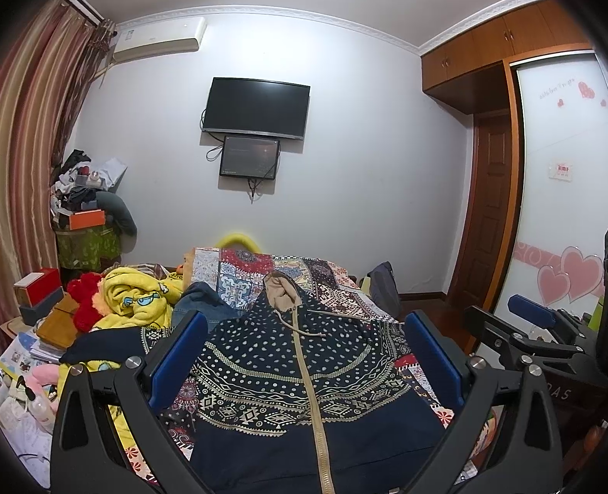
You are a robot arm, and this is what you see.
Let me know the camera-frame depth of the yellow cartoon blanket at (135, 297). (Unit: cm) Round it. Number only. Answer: 54
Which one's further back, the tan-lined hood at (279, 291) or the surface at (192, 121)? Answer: surface at (192, 121)
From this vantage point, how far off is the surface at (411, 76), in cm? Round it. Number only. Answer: 161
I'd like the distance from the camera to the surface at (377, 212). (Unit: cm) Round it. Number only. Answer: 187
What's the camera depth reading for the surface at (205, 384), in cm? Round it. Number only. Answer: 39
